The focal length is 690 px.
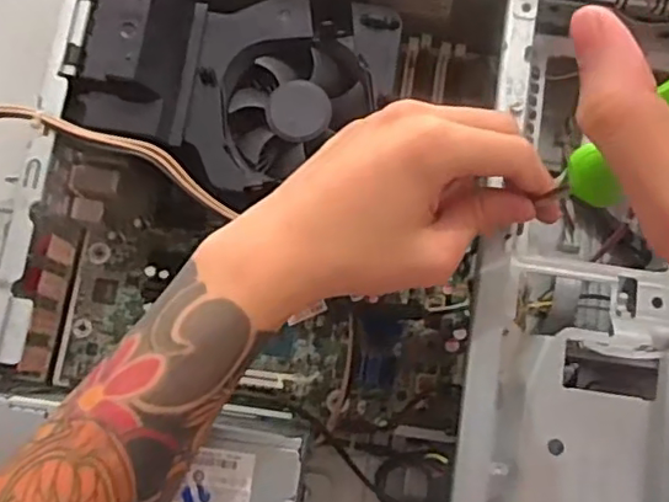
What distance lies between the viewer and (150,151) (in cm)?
34.2

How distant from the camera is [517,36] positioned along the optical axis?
36.1cm

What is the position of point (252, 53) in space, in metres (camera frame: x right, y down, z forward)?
(-0.044, -0.108, 0.381)

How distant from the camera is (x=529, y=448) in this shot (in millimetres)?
340

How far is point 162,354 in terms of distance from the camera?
0.880 ft

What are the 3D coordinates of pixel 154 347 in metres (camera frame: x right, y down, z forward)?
(-0.069, 0.038, 0.272)

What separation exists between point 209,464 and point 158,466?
0.155 ft

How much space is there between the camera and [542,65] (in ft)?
1.277

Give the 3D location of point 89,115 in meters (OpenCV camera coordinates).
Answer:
(-0.129, -0.072, 0.372)

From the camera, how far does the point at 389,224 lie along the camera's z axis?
0.273m

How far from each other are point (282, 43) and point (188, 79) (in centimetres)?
5.5

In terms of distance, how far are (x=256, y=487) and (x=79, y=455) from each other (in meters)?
0.086

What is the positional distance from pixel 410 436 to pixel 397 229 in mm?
177

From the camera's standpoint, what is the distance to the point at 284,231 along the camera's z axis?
0.894 ft

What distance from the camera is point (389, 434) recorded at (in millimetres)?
409

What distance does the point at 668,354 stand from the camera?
0.353 m
